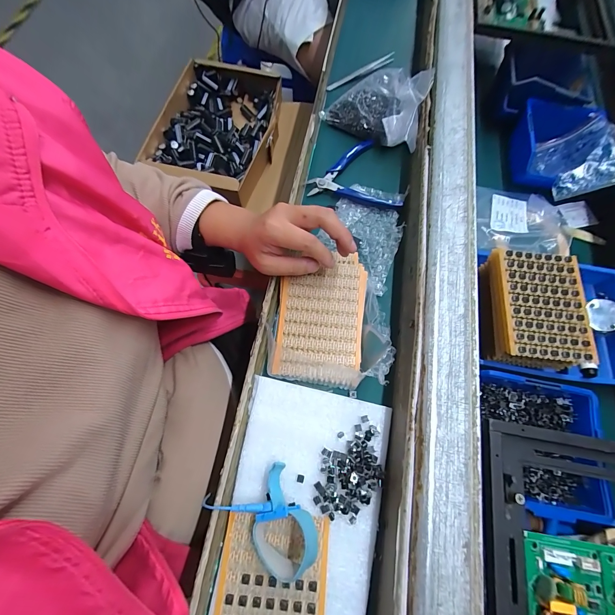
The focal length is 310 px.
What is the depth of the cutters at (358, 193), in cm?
40.5
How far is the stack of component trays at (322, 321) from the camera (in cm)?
33.1
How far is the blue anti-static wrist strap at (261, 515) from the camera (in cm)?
25.4
